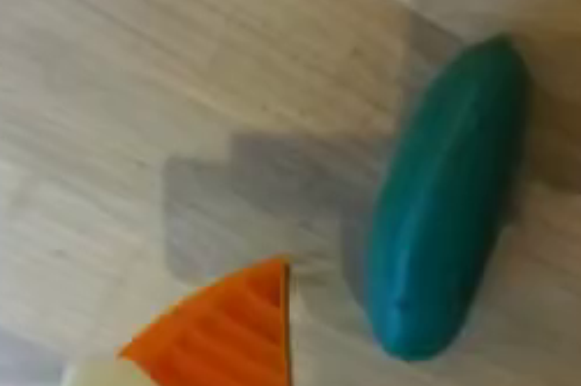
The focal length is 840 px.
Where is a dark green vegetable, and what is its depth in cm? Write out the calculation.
Pixel: (461, 151)
Edges: (389, 351), (504, 37)
Apparent size = √((504 − 389)² + (351 − 37)²) = 334 px
Actual size ≈ 9.0 cm
Distance = focal length × actual size / apparent size = 840 × 9.0 / 334 = 22.6 cm
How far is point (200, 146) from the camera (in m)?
0.24
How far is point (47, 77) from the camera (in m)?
0.23
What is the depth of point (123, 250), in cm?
25.1
